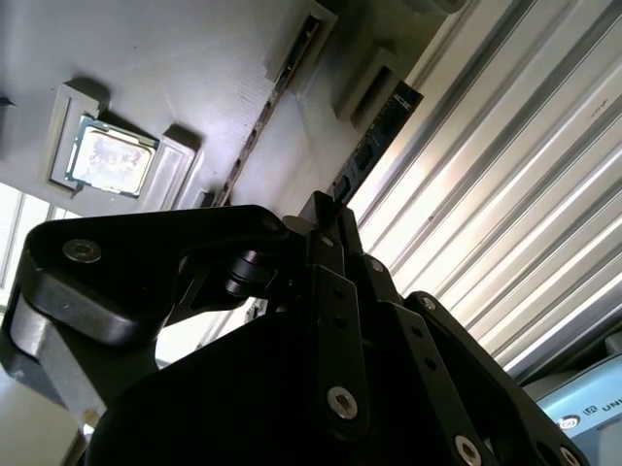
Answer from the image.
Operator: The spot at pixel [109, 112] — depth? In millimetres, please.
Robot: 188
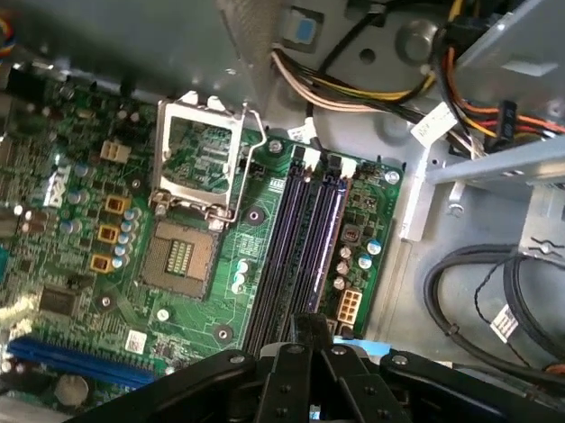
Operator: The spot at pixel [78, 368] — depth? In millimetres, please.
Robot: 211
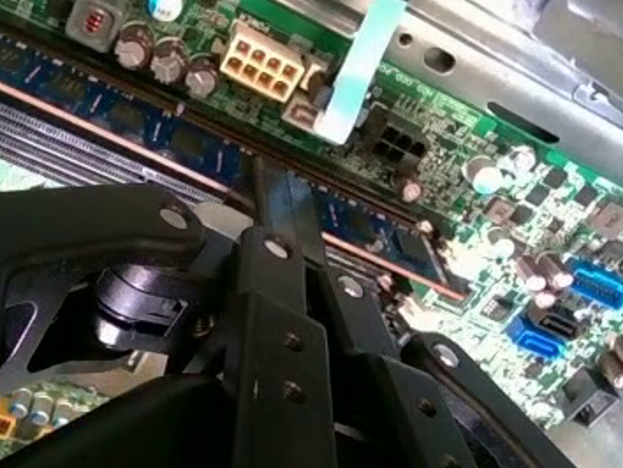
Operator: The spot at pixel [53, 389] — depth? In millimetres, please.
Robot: 225
